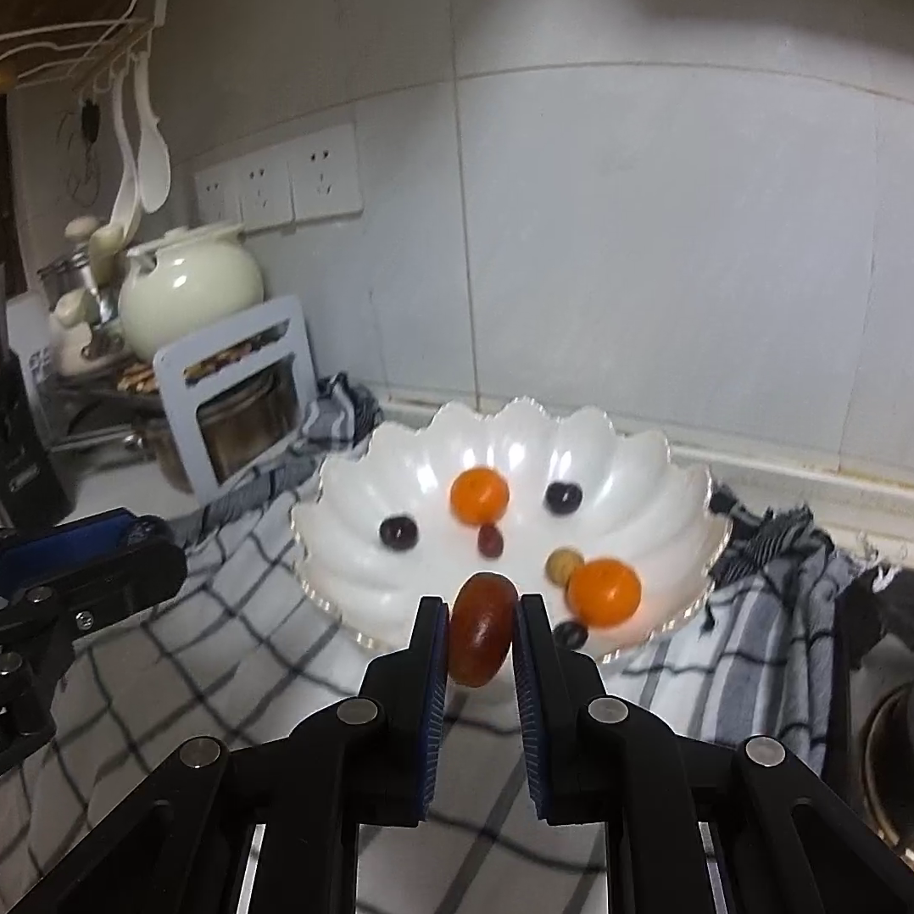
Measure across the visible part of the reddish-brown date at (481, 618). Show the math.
Physical size ≈ 2.9 cm
Endpoints: (472, 687), (488, 574)
Size in pixels = √((488 − 472)² + (687 − 574)²) = 114 px
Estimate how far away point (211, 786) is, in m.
0.06
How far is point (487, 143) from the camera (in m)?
0.37
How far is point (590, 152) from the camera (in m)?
0.34
